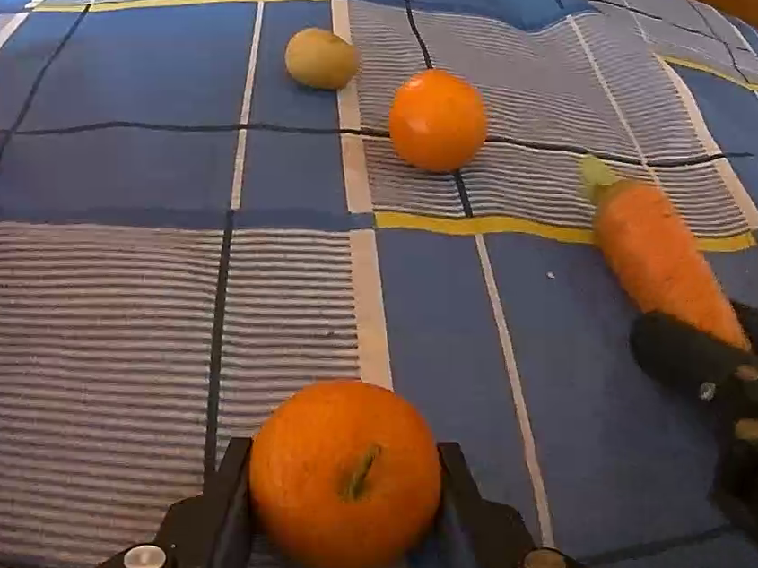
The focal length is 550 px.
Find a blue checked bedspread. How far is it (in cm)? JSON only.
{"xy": [132, 315], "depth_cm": 14.3}
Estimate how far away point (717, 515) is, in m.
0.122
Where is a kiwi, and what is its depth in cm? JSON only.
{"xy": [320, 57], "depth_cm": 20.1}
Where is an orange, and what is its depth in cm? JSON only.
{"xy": [344, 477], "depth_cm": 9.6}
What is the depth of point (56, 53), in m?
0.215
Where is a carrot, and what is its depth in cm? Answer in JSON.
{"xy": [661, 253], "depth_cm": 15.1}
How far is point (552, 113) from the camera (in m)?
0.220
